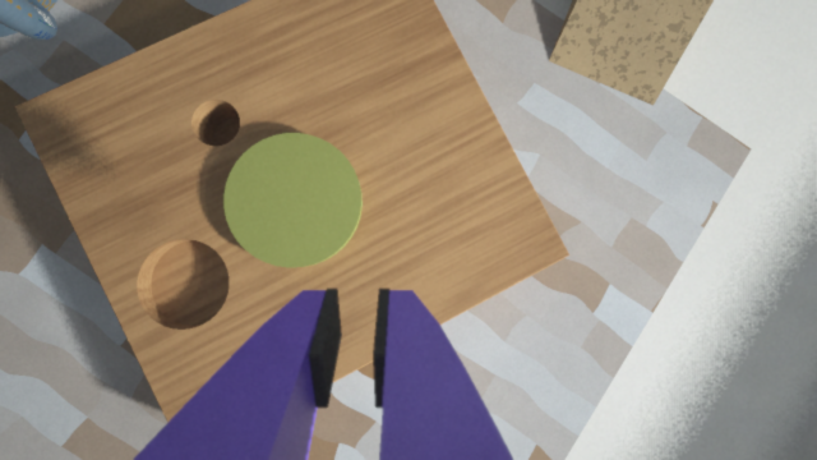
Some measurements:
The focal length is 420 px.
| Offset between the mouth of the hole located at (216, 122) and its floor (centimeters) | 2 |
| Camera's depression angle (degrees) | 85 |
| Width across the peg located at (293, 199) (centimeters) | 5 |
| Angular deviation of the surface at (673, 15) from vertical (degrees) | 66 |
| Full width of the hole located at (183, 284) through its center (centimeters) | 3 |
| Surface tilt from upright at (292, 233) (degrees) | 90 |
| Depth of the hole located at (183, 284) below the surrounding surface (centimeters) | 1 |
